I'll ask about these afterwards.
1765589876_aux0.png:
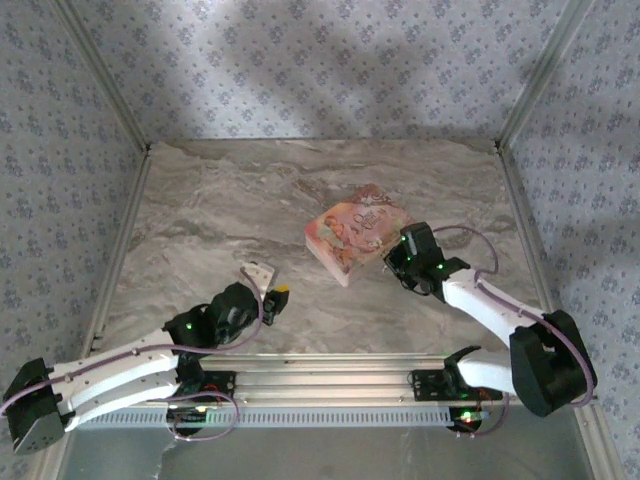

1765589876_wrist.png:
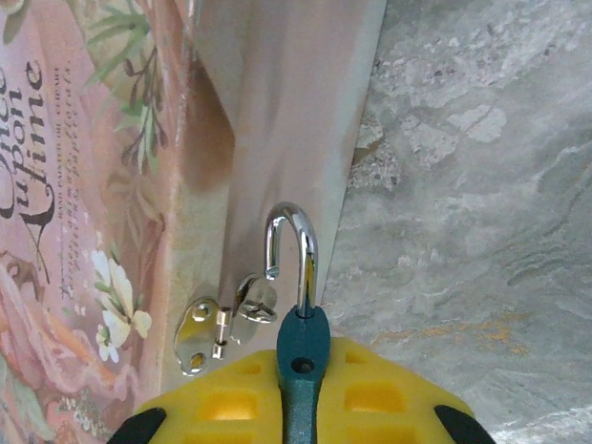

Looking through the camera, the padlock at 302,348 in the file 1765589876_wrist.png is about 3.0 inches away.
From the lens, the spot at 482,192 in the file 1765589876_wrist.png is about 4.8 inches away.
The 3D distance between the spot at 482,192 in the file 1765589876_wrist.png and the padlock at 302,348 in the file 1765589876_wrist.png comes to 3.3 inches.
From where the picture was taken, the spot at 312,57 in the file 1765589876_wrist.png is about 4.3 inches away.
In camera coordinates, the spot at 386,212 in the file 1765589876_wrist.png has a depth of 5.6 inches.
